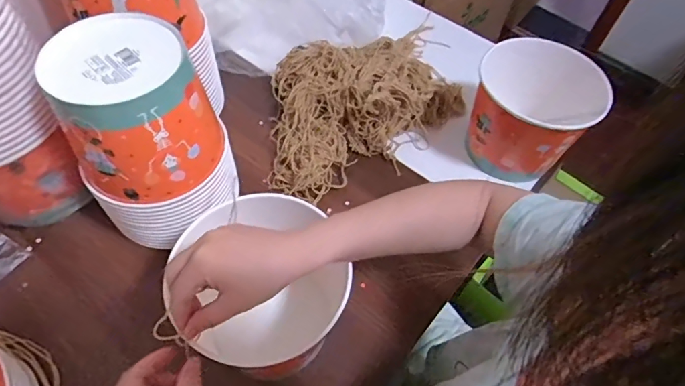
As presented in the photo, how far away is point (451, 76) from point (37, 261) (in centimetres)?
71.1

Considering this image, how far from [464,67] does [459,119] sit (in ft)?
0.52

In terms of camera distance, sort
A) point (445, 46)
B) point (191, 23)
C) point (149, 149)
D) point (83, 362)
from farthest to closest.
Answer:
point (445, 46) → point (191, 23) → point (83, 362) → point (149, 149)

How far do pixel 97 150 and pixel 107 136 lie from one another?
28 mm

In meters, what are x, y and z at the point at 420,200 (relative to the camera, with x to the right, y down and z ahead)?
(0.072, 0.007, 0.403)

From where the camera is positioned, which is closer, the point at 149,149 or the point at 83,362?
the point at 149,149

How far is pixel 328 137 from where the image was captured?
63.3 cm

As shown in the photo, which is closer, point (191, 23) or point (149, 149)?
point (149, 149)

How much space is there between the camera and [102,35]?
1.425 feet

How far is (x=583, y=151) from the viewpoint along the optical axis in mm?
707

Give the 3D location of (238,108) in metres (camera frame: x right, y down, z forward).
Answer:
(-0.167, -0.134, 0.703)

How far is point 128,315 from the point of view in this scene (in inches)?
20.03

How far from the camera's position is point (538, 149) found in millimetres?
583

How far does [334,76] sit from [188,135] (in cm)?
29.5

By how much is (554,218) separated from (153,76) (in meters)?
0.37

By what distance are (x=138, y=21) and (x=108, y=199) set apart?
0.627 ft

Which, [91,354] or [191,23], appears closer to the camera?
[91,354]

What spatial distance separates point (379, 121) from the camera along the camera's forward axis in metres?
0.64

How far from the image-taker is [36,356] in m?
0.47

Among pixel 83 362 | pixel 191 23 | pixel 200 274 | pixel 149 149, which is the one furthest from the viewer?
pixel 191 23

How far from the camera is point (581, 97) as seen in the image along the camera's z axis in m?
0.61

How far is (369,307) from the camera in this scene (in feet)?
1.73

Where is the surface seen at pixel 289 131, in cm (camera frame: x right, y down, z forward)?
(-7.6, -8.9, 63.1)
